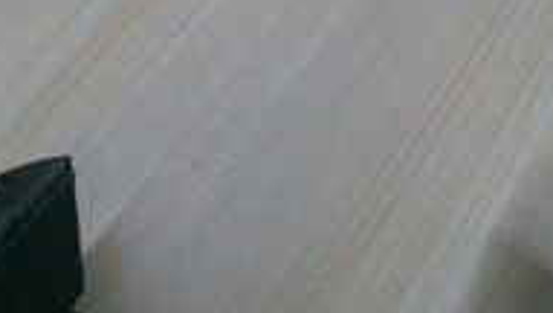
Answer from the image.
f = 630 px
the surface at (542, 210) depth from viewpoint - 0.110 meters
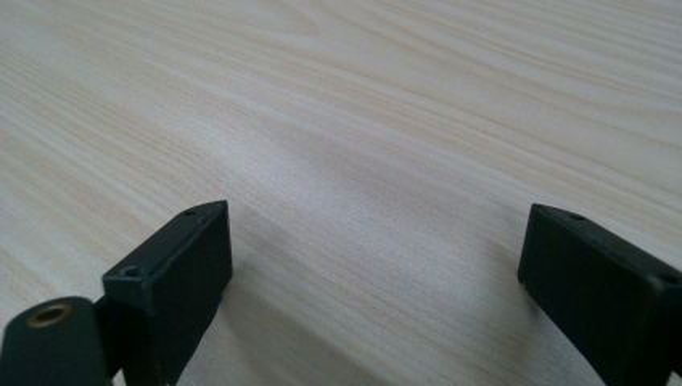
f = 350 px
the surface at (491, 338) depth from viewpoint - 0.095 meters
